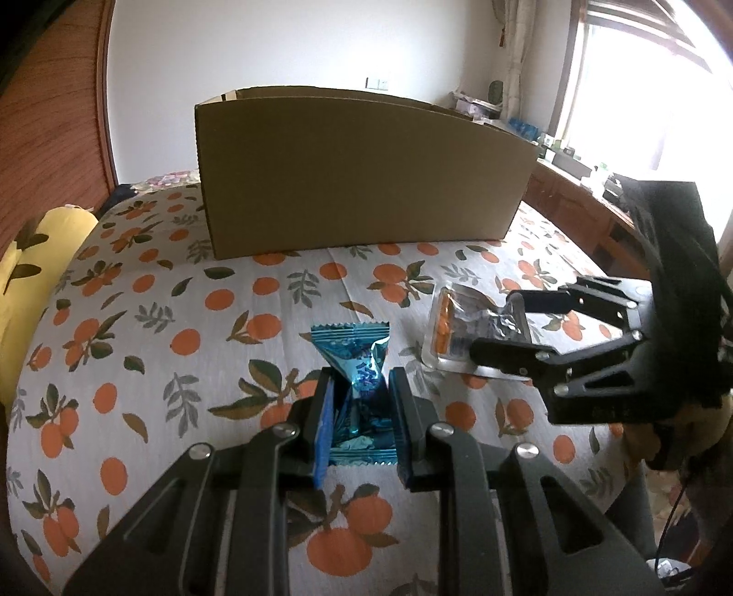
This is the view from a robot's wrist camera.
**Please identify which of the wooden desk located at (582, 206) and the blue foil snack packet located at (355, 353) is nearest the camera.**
blue foil snack packet

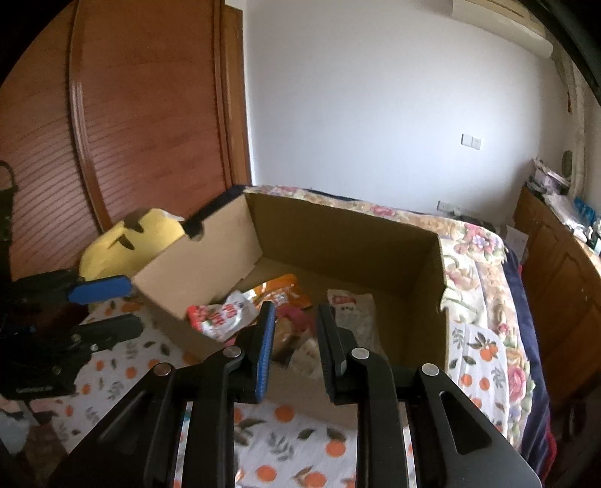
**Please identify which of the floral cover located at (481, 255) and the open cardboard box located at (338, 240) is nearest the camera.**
open cardboard box

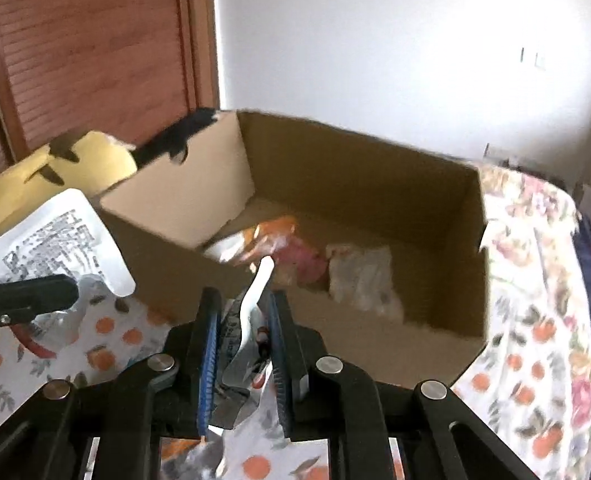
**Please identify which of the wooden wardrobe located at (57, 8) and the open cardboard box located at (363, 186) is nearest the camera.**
open cardboard box

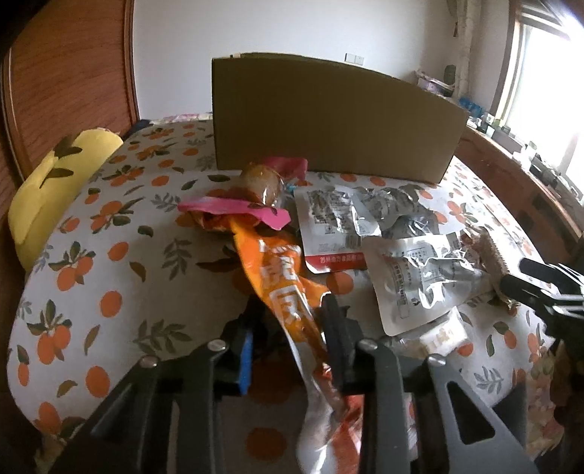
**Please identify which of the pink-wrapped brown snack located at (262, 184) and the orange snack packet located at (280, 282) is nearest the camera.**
orange snack packet

